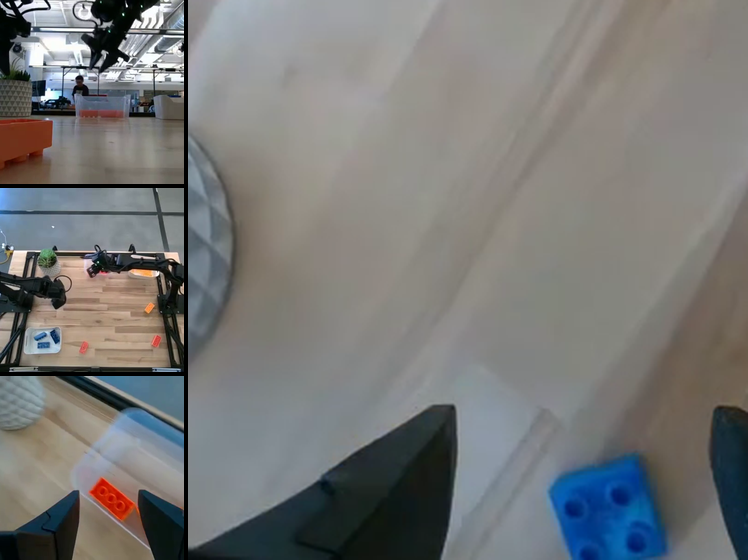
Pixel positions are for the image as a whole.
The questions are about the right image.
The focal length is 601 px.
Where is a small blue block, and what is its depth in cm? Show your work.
Position in the image: (604, 516)
Opposite edges: (561, 530), (654, 502)
Span in the image = √((654 - 561)² + (530 - 502)²) = 97 px
Actual span ≈ 3.2 cm
Depth = focal length × actual span / span in the image = 601 × 3.2 / 97 = 19.8 cm
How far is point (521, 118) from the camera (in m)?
0.22
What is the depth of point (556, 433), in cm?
21.7
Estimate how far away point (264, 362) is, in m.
0.24
